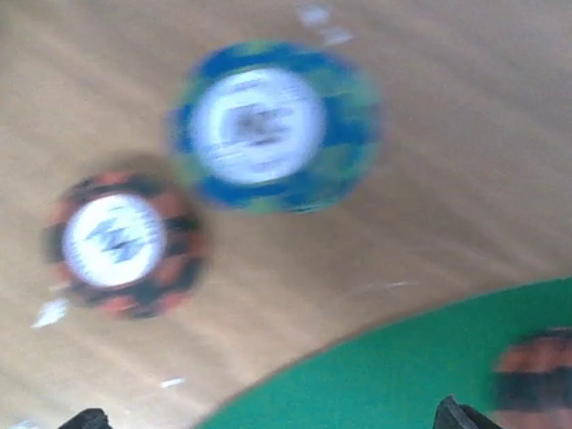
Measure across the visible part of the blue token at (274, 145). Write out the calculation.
Actual size ≈ 3.9 cm
Endpoints: (274, 41), (274, 211)
Size in pixels = 211 - 41 = 170 px
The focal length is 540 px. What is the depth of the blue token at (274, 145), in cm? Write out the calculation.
Depth = focal length · actual size / size in pixels = 540 · 3.9 / 170 = 12.4 cm
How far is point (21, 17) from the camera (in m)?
0.174
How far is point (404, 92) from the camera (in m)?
0.163
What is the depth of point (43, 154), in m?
0.171
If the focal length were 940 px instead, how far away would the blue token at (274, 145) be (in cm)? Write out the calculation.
Depth = focal length · actual size / size in pixels = 940 · 3.9 / 170 = 21.6 cm
